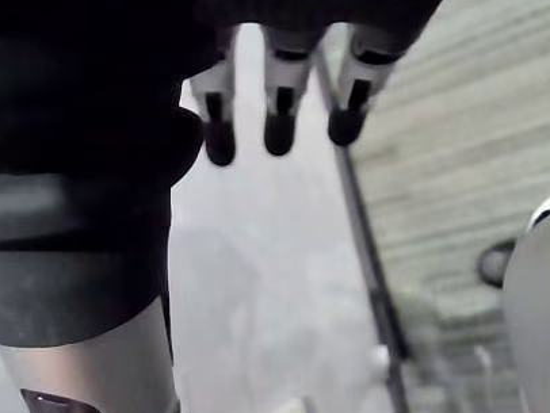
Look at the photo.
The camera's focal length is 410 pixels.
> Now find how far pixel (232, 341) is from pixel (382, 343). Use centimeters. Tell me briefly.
33.6 cm or so.
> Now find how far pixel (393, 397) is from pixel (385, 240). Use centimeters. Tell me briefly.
21.3 cm or so.
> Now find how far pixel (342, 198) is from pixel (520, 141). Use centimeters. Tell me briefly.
23.6 cm or so.
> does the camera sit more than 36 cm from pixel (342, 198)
yes
